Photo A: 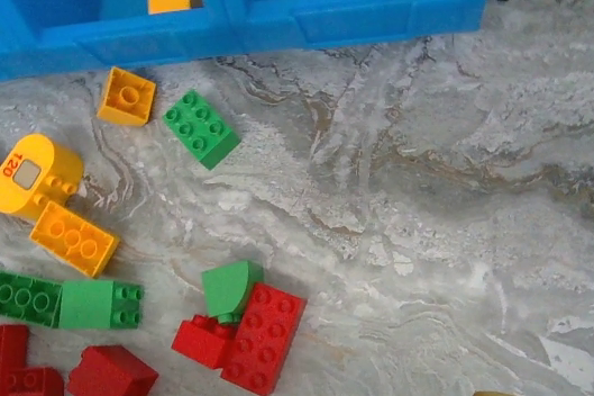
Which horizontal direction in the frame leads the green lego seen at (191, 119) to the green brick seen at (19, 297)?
left
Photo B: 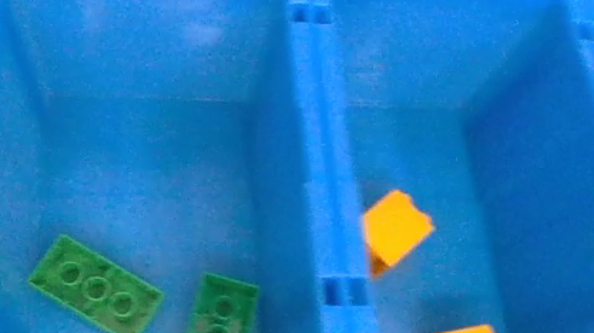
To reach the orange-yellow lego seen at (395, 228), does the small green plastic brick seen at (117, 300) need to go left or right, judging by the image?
right
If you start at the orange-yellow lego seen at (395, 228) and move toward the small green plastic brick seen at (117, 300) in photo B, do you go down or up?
down
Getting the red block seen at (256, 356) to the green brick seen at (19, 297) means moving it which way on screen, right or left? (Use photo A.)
left
